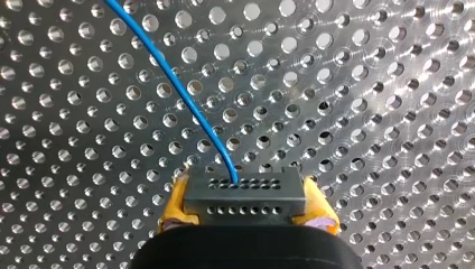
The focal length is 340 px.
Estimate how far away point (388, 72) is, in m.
0.200
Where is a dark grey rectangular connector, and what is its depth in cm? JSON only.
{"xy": [261, 201], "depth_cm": 11.3}
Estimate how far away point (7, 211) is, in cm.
26.3
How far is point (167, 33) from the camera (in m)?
0.201
